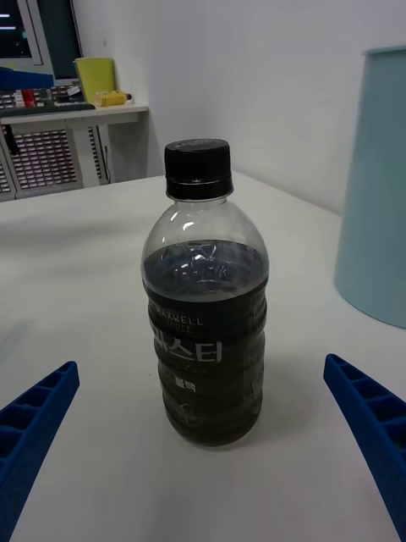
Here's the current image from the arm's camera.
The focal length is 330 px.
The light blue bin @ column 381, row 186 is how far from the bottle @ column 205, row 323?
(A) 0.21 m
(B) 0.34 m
(A)
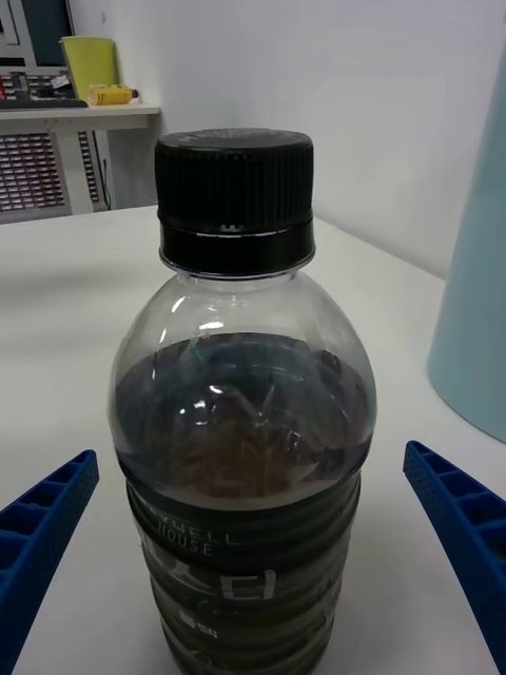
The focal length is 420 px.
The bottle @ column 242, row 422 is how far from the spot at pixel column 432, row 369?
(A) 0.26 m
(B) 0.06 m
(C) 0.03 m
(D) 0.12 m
(A)
